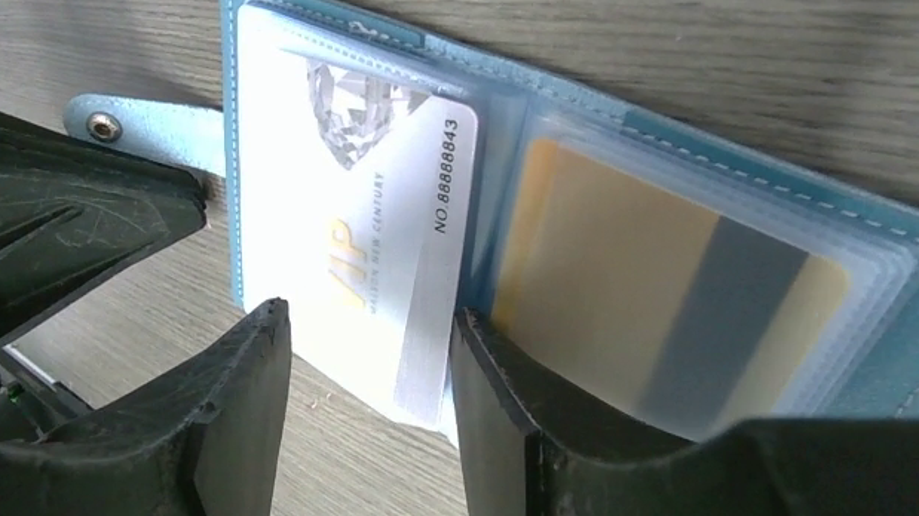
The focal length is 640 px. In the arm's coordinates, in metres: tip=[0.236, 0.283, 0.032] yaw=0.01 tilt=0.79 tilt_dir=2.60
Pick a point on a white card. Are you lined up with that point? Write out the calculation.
White card: at (354, 143)
Spot straight below the gripper: (391, 306)
Error right in the picture ≈ -0.012 m
Error up in the picture ≈ 0.038 m
Picture right, in the arm's axes = (cos(yaw), sin(yaw)) = (cos(0.01), sin(0.01)) = (1.000, 0.010)
Picture up, in the arm's axes = (-sin(yaw), cos(yaw)) = (-0.010, 1.000)
Move = error right * picture right + error up * picture up = -0.012 * (1.000, 0.010) + 0.038 * (-0.010, 1.000) = (-0.012, 0.038) m
New position = tip + move = (0.236, 0.283) + (-0.012, 0.038) = (0.224, 0.321) m
Distance to move = sqrt((-0.012)^2 + 0.038^2) = 0.040 m
Lined up (within 0.02 m)? 0.040 >= 0.02, so no
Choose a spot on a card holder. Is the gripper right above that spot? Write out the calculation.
Card holder: at (726, 289)
Spot straight below the gripper: (391, 306)
Error right in the picture ≈ 0.067 m
Error up in the picture ≈ 0.029 m
Picture right, in the arm's axes = (cos(yaw), sin(yaw)) = (cos(0.01), sin(0.01)) = (1.000, 0.010)
Picture up, in the arm's axes = (-sin(yaw), cos(yaw)) = (-0.010, 1.000)
Move = error right * picture right + error up * picture up = 0.067 * (1.000, 0.010) + 0.029 * (-0.010, 1.000) = (0.067, 0.030) m
New position = tip + move = (0.236, 0.283) + (0.067, 0.030) = (0.303, 0.313) m
Distance to move = sqrt(0.067^2 + 0.030^2) = 0.073 m
Lined up (within 0.02 m)? 0.073 >= 0.02, so no
